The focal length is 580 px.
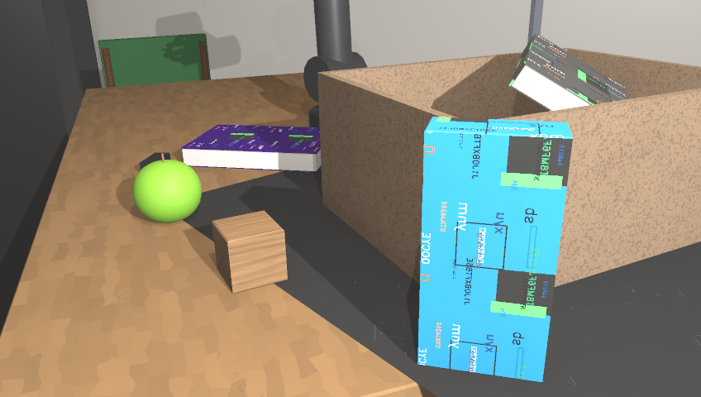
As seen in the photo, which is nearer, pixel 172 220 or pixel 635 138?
pixel 635 138

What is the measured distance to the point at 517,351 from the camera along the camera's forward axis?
1.392ft

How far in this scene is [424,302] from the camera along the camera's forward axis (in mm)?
429

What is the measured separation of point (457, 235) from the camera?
40.3cm

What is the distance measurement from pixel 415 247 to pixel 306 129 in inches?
19.30

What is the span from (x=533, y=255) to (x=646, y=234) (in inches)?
10.46

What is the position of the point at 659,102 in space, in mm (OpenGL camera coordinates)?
(283, 88, -535)

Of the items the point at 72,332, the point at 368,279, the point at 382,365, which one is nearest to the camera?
the point at 382,365

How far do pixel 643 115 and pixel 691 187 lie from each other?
0.412 ft

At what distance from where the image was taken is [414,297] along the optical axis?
543mm

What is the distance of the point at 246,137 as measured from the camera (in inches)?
37.73

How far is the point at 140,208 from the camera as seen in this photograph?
686 millimetres

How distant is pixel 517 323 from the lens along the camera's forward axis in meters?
0.416

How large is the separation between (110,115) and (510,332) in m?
1.085

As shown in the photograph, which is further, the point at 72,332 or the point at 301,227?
the point at 301,227

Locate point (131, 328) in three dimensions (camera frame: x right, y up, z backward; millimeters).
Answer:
(-189, -112, -504)

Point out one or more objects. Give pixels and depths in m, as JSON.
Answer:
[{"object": "cube", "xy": [250, 251], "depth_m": 0.547}, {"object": "book", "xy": [256, 148], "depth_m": 0.900}, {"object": "box", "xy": [490, 242], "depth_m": 0.399}]

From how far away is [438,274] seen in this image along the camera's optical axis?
418 millimetres
